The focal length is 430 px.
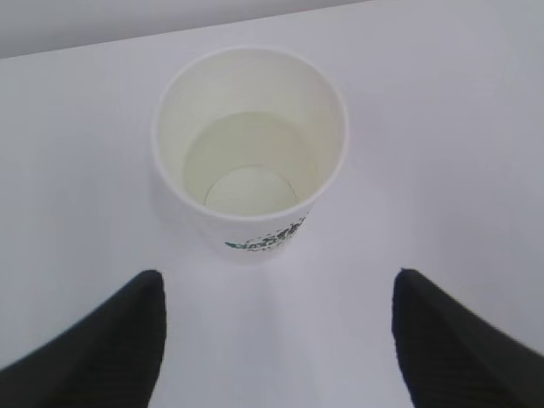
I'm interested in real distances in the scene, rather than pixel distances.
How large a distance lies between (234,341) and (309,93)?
5.91 inches

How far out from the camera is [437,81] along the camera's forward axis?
13.71 inches

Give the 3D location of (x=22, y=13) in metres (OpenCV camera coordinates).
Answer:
(-0.192, -0.147, 0.327)

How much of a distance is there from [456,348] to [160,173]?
0.124 metres

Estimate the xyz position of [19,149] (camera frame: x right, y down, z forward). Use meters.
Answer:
(-0.180, -0.039, 0.307)

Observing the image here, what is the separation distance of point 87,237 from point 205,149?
10.6cm

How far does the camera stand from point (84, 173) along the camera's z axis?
0.301m

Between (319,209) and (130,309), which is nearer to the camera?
(130,309)

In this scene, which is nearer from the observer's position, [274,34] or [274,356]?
[274,356]

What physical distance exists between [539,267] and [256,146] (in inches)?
7.92

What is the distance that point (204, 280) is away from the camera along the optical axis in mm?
274

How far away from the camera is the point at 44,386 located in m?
0.068

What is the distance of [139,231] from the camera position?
11.22 inches

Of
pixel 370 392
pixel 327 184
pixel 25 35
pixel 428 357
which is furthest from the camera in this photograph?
pixel 25 35

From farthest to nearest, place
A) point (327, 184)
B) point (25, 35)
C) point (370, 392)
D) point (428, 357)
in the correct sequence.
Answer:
point (25, 35)
point (370, 392)
point (327, 184)
point (428, 357)

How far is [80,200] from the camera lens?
292 mm

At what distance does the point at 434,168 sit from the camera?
31.4 centimetres

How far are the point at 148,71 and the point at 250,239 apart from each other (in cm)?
20.5

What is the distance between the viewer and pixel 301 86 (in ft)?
0.696

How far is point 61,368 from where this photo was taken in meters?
0.073

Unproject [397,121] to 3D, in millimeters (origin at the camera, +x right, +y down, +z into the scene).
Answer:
(97, -64, 330)

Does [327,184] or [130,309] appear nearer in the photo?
[130,309]

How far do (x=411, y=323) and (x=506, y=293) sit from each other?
21.0 cm
